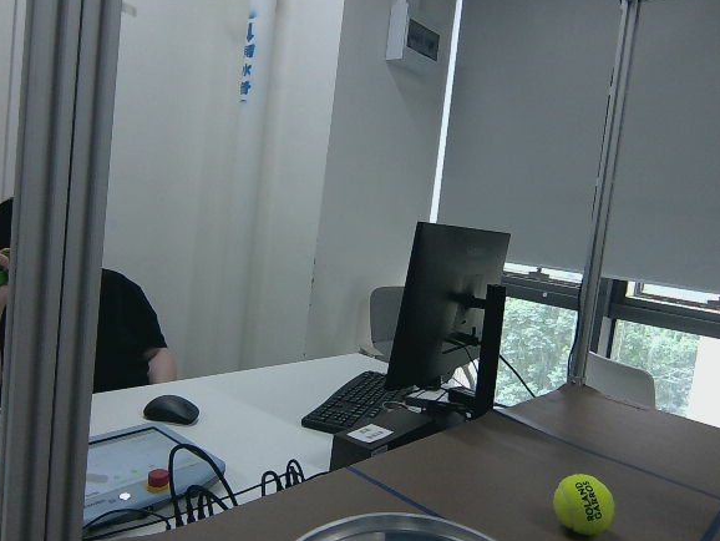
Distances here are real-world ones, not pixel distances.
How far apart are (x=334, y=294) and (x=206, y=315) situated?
663mm

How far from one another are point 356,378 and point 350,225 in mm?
1146

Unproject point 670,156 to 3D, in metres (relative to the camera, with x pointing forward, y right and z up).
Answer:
(2.433, 1.319, 0.484)

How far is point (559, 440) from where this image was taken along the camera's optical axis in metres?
1.002

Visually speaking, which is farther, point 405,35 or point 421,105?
point 421,105

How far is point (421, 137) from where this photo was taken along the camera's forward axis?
2861 millimetres

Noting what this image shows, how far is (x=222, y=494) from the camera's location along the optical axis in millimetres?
876

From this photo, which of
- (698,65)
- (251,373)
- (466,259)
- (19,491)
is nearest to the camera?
(19,491)

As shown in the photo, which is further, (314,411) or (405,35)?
(405,35)

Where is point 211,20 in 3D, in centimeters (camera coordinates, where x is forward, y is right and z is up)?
(265.6, -68.4, 114.8)

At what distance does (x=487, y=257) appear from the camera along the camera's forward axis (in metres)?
1.338

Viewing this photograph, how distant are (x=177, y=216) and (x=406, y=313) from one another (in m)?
1.912

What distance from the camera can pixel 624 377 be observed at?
1.978m

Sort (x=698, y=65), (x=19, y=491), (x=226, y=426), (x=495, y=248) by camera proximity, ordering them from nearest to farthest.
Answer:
(x=19, y=491), (x=226, y=426), (x=495, y=248), (x=698, y=65)

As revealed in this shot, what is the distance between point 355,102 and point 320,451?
175.2cm

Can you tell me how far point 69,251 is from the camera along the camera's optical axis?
464 millimetres

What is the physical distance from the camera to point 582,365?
53.42 inches

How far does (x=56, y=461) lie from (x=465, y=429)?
0.680 m

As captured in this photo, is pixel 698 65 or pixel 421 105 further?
pixel 421 105

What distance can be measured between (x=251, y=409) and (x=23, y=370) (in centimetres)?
83.4

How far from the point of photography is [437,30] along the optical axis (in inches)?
109.70

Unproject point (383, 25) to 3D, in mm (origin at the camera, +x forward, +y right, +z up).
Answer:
(2546, 102, 1082)

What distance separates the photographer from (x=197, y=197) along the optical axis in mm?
2740
